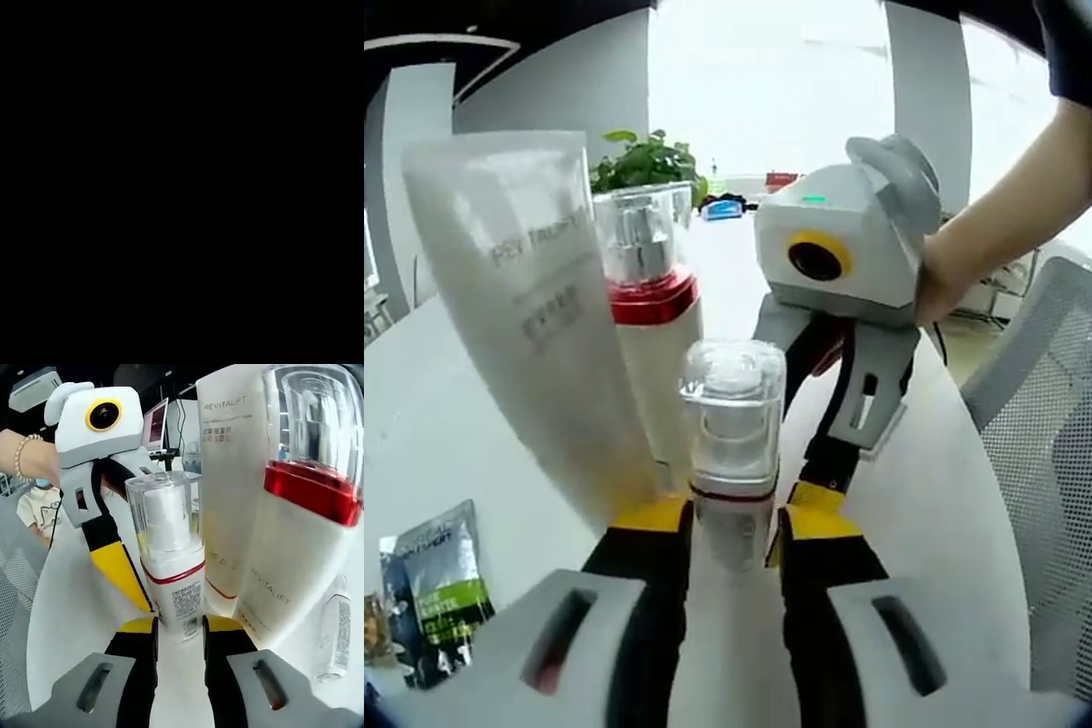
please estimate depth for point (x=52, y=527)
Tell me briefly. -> The camera is 599mm from point (x=52, y=527).
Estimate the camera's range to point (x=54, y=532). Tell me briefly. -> The depth is 328mm.
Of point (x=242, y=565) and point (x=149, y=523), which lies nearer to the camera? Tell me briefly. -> The closer one is point (x=149, y=523).
